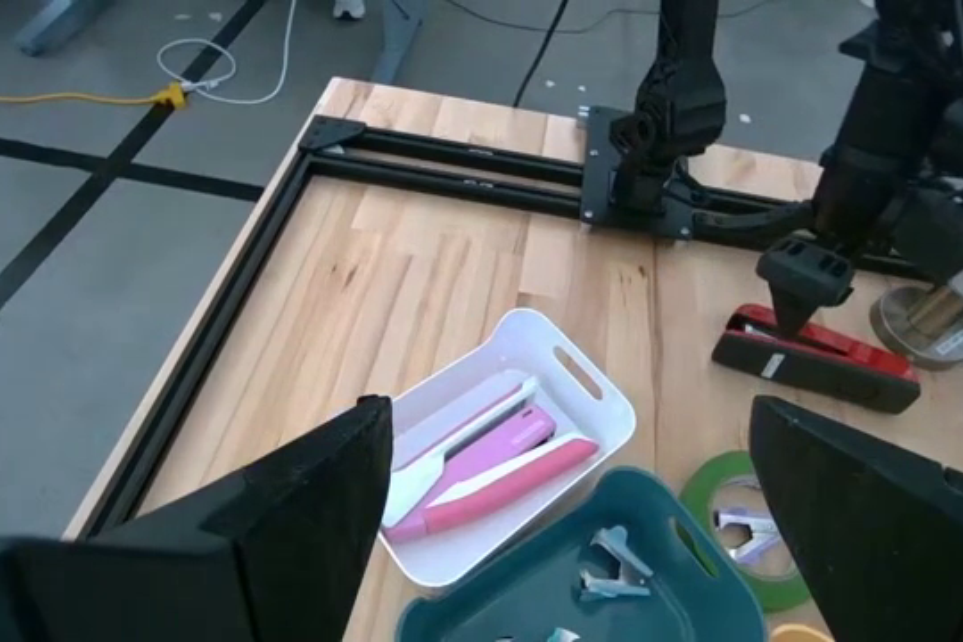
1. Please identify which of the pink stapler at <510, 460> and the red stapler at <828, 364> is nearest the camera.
It looks like the pink stapler is nearer.
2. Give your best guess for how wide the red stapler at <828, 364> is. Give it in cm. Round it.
I'd say 6 centimetres.
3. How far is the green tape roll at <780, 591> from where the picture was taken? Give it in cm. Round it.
42 centimetres from the camera.
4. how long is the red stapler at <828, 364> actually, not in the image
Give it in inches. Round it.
I'd put the red stapler at <828, 364> at 7 inches.
